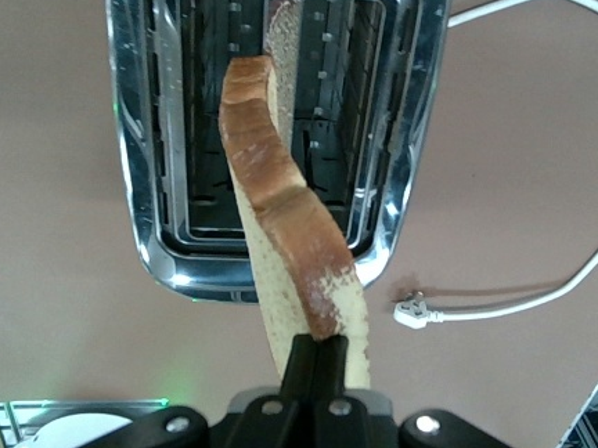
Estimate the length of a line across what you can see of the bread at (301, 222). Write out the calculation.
True size ≈ 2.8 cm
Endpoints: (245, 235), (332, 215)
Size in pixels = √((332 − 245)² + (235 − 215)²) = 89 px
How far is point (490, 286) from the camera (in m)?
0.60
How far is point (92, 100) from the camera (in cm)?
42.8
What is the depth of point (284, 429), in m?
0.11
